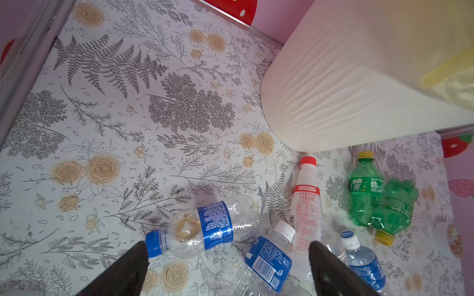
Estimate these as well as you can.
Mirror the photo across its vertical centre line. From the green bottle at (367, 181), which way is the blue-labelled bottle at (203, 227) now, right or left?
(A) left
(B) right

(B) right

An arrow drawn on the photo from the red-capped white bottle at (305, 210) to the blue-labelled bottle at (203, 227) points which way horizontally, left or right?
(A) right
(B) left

(B) left

